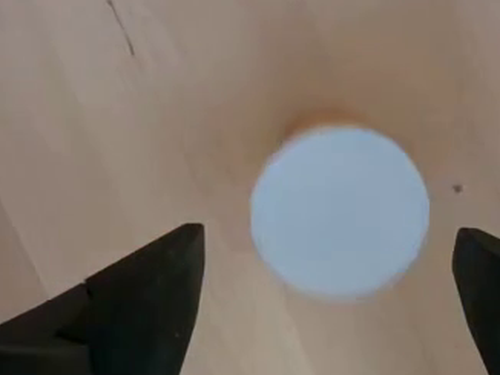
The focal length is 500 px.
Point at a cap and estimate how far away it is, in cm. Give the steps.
Position in the image: (339, 208)
Opposite edges: (250, 212), (428, 212)
Apparent size = 428 - 250 = 178 px
Actual size ≈ 4.3 cm
Distance from the camera = focal length * actual size / apparent size = 500 * 4.3 / 178 = 12.1 cm
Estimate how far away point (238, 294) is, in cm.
19.7
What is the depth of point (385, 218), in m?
0.117
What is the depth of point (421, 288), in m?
0.191
